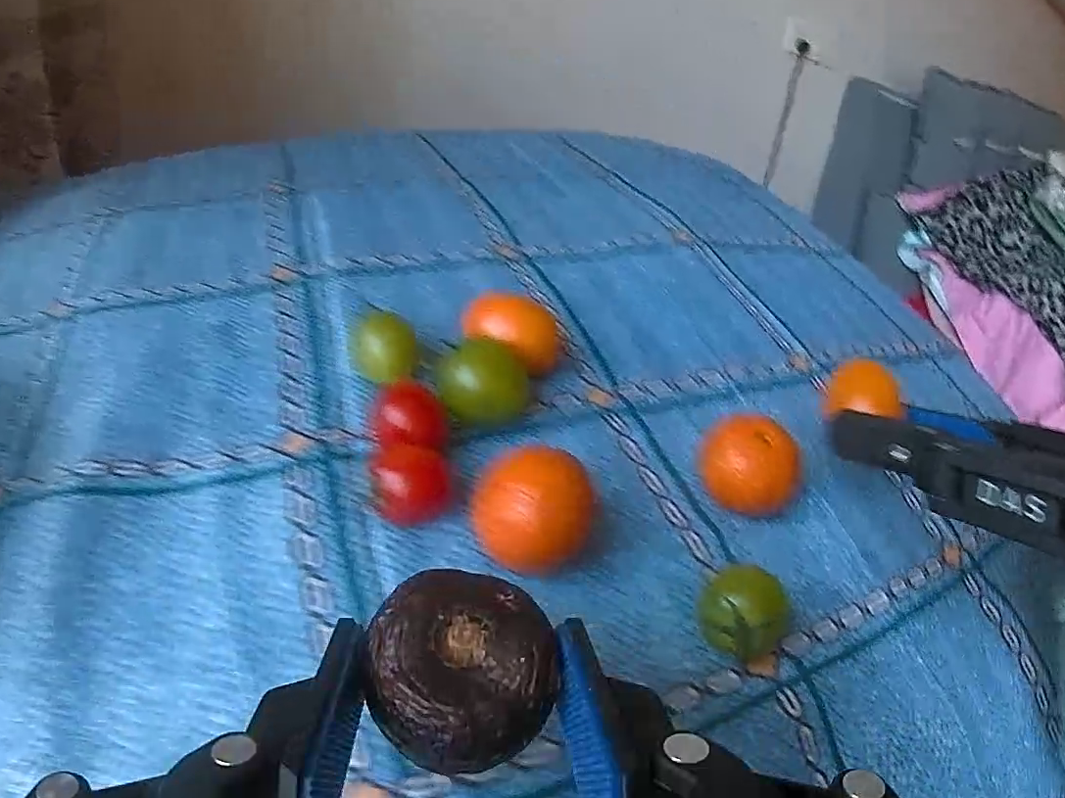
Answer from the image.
<question>How broad is the dark brown round fruit at (461, 680)?</question>
<answer>I'd say 35 millimeters.</answer>
<question>Depth estimate for the dark brown round fruit at (461, 680), please.</question>
<answer>It's about 100 millimeters away.</answer>
<question>Camera distance of the green tomatoes at (484, 378)?</question>
<answer>About 215 millimeters from the camera.</answer>
<question>Distance from the dark brown round fruit at (461, 680) to the green tomatoes at (484, 378)?</question>
<answer>Approximately 136 millimeters.</answer>
